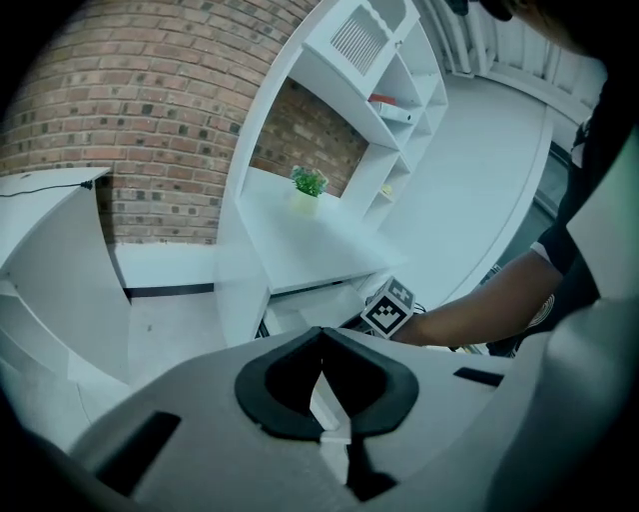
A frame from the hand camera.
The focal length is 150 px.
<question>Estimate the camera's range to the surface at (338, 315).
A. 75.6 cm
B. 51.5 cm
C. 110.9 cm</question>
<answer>B.</answer>
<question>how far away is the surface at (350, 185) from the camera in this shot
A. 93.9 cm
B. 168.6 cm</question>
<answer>A.</answer>
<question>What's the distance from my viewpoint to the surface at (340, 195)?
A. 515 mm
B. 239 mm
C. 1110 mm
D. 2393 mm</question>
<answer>C.</answer>
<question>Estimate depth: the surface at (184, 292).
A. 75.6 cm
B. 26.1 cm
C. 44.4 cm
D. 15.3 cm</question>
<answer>A.</answer>
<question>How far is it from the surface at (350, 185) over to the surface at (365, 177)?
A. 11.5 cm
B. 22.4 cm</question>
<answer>A.</answer>
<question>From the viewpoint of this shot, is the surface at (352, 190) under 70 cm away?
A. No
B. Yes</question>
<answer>A.</answer>
